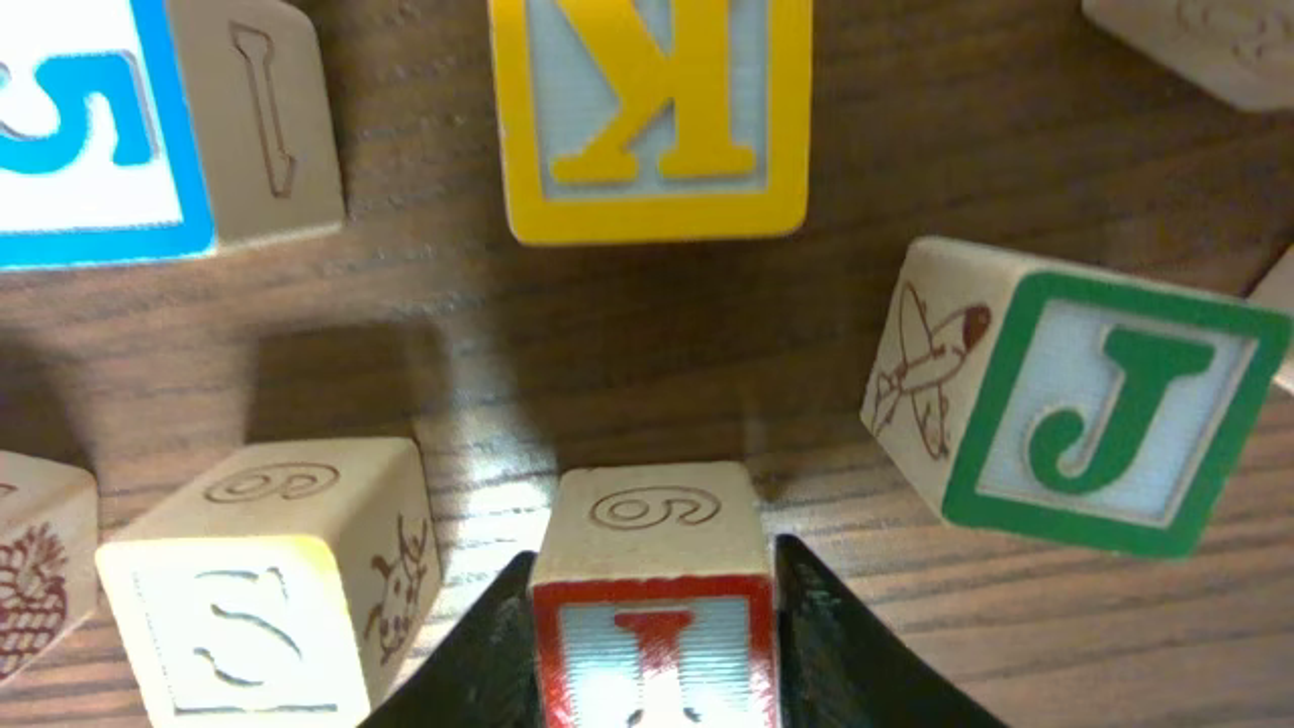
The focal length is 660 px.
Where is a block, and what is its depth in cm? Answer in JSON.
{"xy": [1066, 385], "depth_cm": 6.9}
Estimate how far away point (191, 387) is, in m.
0.105
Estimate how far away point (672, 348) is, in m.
0.101
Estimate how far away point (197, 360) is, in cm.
10.4
